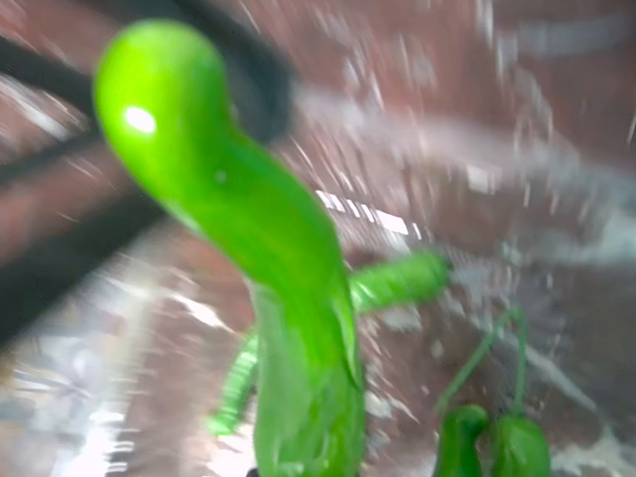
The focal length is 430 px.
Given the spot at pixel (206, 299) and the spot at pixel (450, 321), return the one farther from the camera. the spot at pixel (206, 299)
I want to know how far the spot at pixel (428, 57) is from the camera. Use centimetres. about 16.8cm
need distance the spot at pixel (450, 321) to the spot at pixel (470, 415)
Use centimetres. about 3.0cm
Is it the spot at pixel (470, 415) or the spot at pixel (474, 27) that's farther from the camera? the spot at pixel (474, 27)
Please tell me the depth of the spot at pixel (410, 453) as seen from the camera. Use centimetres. about 15.1cm
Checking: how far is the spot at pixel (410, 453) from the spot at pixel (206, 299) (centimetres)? about 9.7cm
